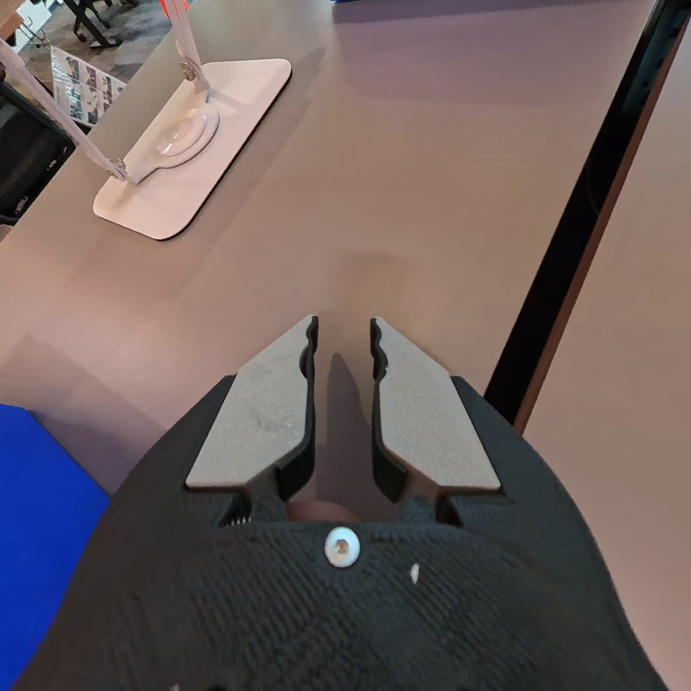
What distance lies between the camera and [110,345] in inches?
9.43

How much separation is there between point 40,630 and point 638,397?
23.7 centimetres

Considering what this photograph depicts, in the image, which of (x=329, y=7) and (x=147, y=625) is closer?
(x=147, y=625)

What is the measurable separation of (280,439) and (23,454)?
222 mm

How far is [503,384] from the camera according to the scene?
14.2 centimetres

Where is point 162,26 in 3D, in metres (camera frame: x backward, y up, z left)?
(-2.657, 2.927, 1.677)

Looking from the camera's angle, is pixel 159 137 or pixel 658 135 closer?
pixel 658 135

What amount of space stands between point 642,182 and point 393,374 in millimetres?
175

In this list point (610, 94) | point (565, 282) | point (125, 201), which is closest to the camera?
point (565, 282)

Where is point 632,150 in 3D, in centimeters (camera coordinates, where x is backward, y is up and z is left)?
(-15.8, 10.6, -15.6)

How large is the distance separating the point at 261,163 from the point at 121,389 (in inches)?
8.64

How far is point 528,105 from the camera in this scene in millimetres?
187

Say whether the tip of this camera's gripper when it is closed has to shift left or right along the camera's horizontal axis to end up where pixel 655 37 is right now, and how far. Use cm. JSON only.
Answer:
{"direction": "right", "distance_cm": 19.2}

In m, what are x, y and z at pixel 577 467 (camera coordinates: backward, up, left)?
(-0.120, -0.051, -0.096)

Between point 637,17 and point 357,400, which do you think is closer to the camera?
point 357,400

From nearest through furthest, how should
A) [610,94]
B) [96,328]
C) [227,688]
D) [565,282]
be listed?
[227,688] → [565,282] → [610,94] → [96,328]

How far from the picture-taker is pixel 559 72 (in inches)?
7.39

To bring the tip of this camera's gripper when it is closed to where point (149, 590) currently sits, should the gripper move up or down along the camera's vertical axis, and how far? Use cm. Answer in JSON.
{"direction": "down", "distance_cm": 5.2}

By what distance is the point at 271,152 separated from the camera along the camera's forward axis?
0.844 ft

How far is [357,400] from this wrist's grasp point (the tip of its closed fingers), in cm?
4.6

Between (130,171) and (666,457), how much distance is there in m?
0.471

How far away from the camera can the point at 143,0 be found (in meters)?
3.066

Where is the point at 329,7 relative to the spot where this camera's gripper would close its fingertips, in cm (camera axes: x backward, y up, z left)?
(-15.6, 34.5, 1.7)

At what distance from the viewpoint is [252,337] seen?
197 millimetres

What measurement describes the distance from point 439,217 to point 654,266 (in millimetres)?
106

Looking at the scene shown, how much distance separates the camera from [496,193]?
0.174m

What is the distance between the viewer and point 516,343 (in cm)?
14.6
